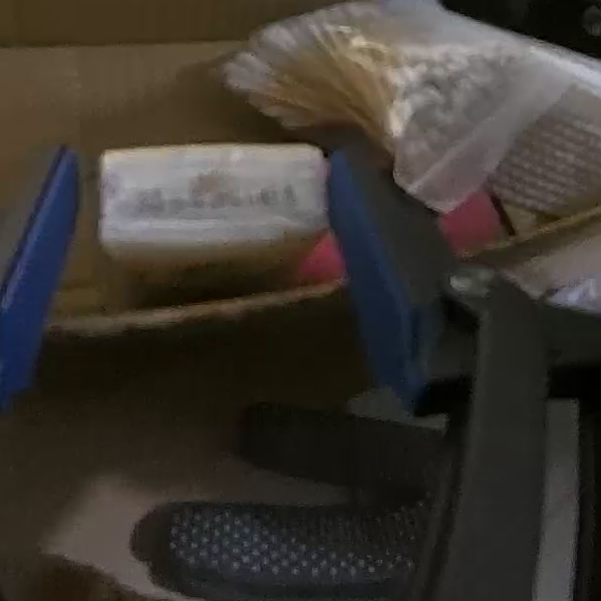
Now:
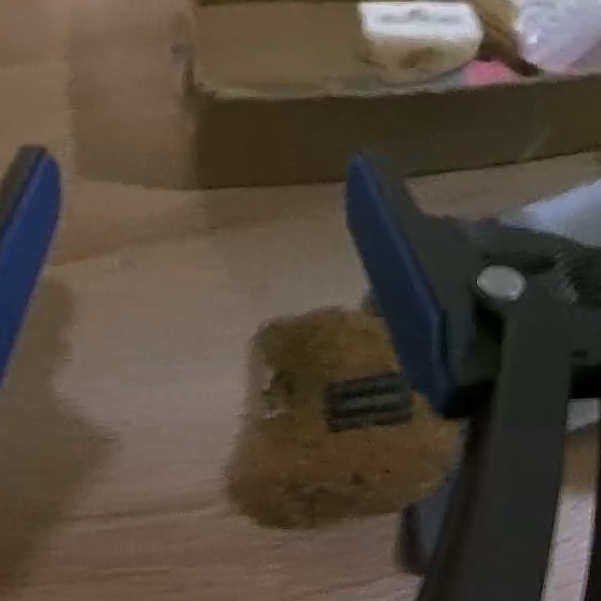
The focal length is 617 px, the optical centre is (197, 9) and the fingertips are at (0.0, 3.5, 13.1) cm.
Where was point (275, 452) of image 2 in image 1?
out of view
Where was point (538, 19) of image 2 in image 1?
[426, 114]
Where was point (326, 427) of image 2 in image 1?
out of view
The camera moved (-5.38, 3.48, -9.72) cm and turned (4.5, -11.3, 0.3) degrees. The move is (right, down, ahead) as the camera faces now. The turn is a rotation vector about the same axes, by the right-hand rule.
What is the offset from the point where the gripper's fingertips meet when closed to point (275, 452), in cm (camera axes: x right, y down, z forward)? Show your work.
Same point in image 1: out of view, so can't triangulate
Depth ≈ 14.4 cm
Right of the camera ≈ 2.3 cm
Down from the camera ≈ 12.8 cm
Offset = (right, down, depth) - fingertips = (2.3, 12.8, 14.4) - (0.0, 3.5, 13.1) = (2.3, 9.3, 1.3) cm
Would closing now pinch that exact spot? no
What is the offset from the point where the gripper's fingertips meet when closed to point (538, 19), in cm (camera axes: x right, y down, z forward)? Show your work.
Same point in image 1: (426, 114)
Lens distortion: large, but it mostly cancels out here
Without the rotation = (426, 114) rotated by (-4.5, 11.3, -0.3) degrees = (584, 177)
Disparity in y = 177 - 19 = 158 px
Pixels from centre = 177 - 9 = 168 px
Depth = (focal length · move down - pixels from centre · move ahead) / disparity = (617 · 3.48 - 168 · (-9.72)) / 158 = (2147.16 - (-1632.96)) / 158 = 3780.12 / 158 = 23.9 cm
Right of the camera ≈ 14.8 cm
Down from the camera ≈ 0.5 cm
Offset = (right, down, depth) - fingertips = (14.8, 0.5, 23.9) - (0.0, 3.5, 13.1) = (14.8, -3.0, 10.8) cm
Would closing now pinch that exact spot? no
